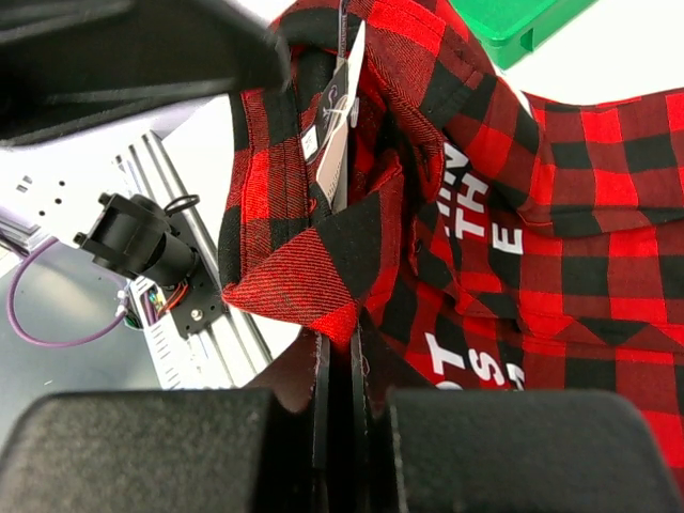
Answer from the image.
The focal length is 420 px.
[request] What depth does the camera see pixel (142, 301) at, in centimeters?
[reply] Approximately 56.9 centimeters.
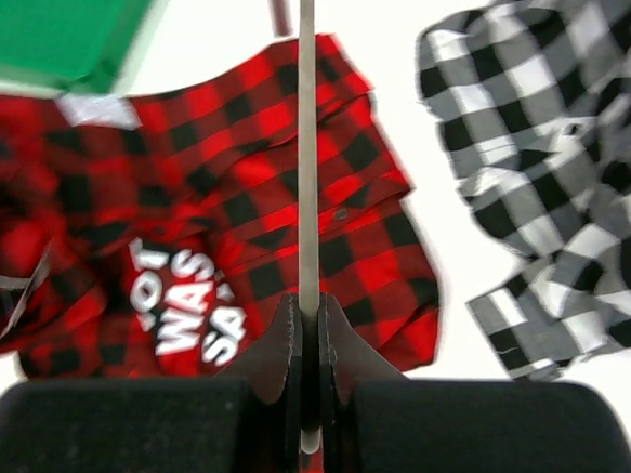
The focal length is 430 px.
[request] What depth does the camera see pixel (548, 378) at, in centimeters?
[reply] Approximately 40.2 centimeters.
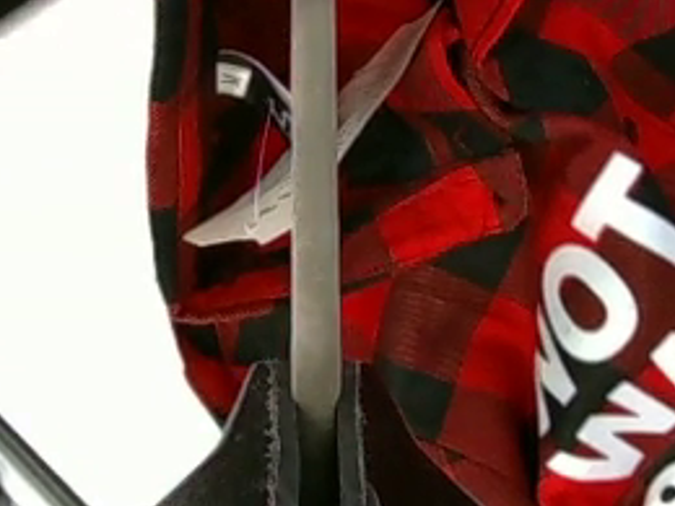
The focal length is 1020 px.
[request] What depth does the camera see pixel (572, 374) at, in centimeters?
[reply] Approximately 36.0 centimeters.
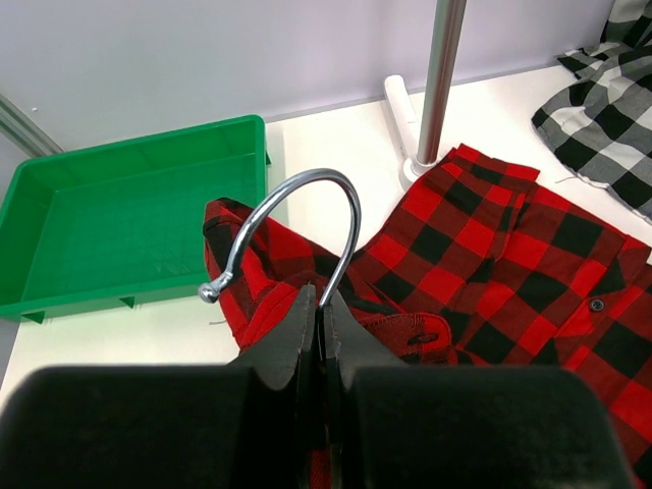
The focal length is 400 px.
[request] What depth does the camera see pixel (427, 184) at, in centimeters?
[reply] Approximately 48.5 centimeters.
